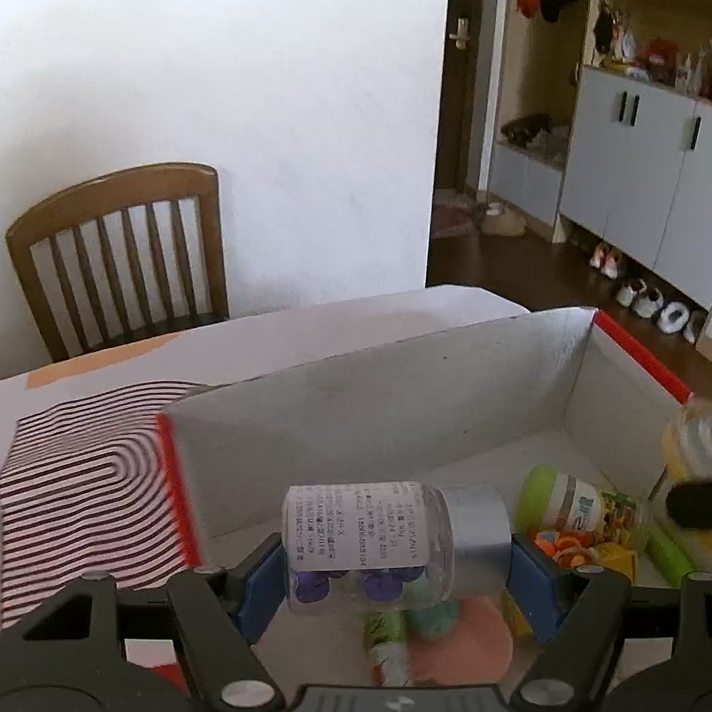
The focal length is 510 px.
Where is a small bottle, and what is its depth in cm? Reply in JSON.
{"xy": [402, 543], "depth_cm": 13.6}
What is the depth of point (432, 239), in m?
2.444
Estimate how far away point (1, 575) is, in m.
0.256
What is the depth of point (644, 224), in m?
1.886
